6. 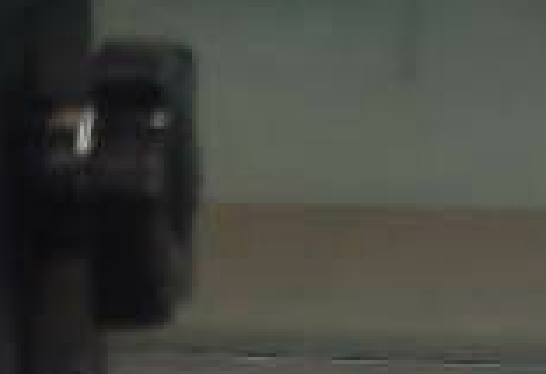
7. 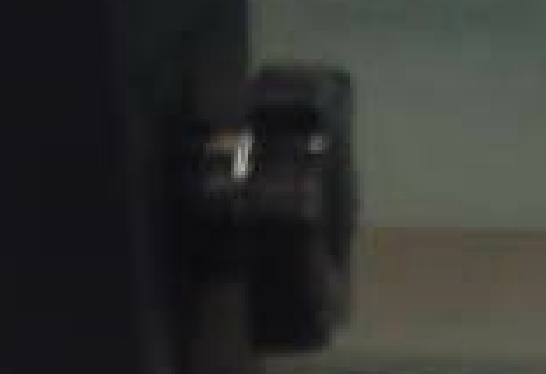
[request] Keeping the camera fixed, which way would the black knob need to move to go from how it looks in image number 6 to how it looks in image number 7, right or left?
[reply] Right
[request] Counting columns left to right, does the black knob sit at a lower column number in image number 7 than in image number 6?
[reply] No
